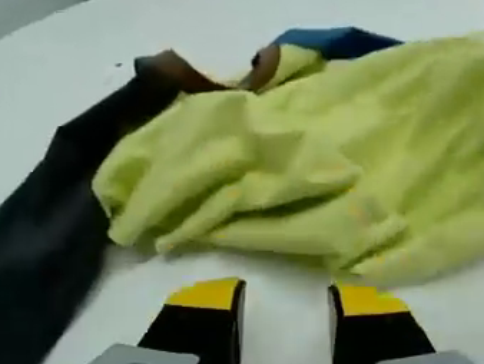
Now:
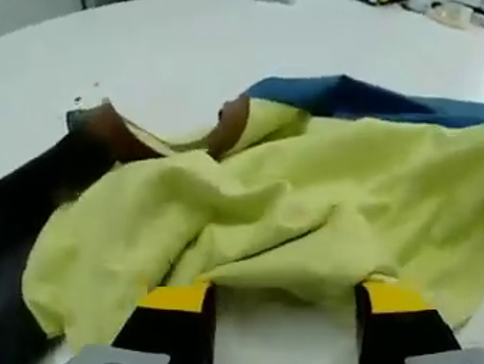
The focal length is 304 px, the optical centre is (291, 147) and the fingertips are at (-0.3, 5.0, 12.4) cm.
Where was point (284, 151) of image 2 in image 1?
[310, 86]
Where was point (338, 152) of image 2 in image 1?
[362, 80]
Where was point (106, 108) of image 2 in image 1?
[169, 53]
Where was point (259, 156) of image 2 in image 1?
[290, 91]
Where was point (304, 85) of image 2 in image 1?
[320, 34]
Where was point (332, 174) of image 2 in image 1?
[357, 101]
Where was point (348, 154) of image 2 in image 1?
[371, 81]
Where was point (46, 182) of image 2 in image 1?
[113, 118]
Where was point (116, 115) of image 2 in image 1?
[178, 58]
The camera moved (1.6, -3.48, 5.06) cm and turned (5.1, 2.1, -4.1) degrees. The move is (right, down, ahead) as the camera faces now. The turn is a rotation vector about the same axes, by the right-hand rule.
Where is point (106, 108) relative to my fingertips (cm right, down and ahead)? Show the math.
Match in image 1: (169, 53)
Lens distortion: too large to triangulate
Estimated depth ~ 15.8 cm
Right of the camera ~ -11.1 cm
Down from the camera ~ -2.4 cm
From the fingertips = (right, down, depth) - fingertips = (-11.1, -2.4, 15.8) - (-0.3, 5.0, 12.4) = (-10.8, -7.4, 3.4) cm
Would closing now pinch that exact spot? no
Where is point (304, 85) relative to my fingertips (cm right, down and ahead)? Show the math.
Match in image 1: (320, 34)
Lens distortion: too large to triangulate
Estimated depth ~ 26.1 cm
Right of the camera = (x - centre x) * depth / focal length = (304 - 291) * 26.1 / 304 = 1.1 cm
Down from the camera = (y - centre y) * depth / focal length = (85 - 147) * 26.1 / 304 = -5.3 cm
From the fingertips = (right, down, depth) - fingertips = (1.1, -5.3, 26.1) - (-0.3, 5.0, 12.4) = (1.4, -10.3, 13.7) cm
Would closing now pinch that exact spot? no
